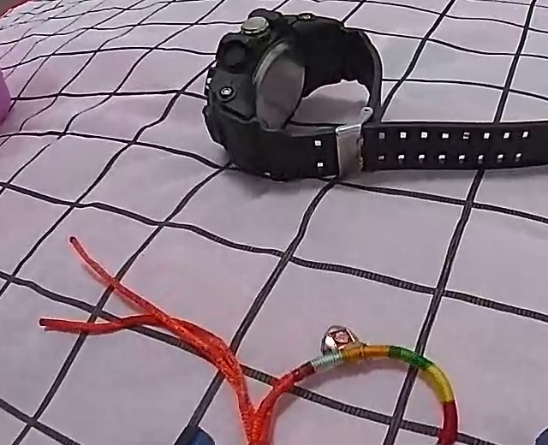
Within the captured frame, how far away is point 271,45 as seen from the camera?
184 millimetres

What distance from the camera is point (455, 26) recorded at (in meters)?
0.26

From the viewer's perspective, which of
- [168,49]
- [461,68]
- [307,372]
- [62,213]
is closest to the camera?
[307,372]

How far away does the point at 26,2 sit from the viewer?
53.0cm

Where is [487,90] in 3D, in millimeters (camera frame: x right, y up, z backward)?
(89, 60, -209)

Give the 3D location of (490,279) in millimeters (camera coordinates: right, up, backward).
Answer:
(60, -15, -138)

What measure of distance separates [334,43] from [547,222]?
0.10 meters

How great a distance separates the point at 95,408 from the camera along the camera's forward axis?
0.432 ft

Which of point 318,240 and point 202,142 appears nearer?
point 318,240

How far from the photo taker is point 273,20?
0.18 m

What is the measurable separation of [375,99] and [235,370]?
0.339ft

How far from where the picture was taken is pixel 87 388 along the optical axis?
13.7cm

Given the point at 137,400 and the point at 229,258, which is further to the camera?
the point at 229,258

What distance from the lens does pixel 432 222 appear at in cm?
15.8

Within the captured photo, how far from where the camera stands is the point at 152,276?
16.2 centimetres

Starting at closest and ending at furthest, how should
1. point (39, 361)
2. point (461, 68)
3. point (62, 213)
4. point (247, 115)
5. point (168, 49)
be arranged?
point (39, 361) → point (247, 115) → point (62, 213) → point (461, 68) → point (168, 49)

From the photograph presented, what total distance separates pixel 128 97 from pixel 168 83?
0.02 meters

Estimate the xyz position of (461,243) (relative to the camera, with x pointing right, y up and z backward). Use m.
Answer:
(0.055, -0.005, -0.149)

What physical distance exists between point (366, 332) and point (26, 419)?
3.95 inches

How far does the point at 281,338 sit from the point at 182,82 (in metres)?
0.16

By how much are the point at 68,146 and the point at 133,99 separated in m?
0.04

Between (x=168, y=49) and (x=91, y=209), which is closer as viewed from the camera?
(x=91, y=209)

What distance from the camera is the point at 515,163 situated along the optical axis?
17.0cm
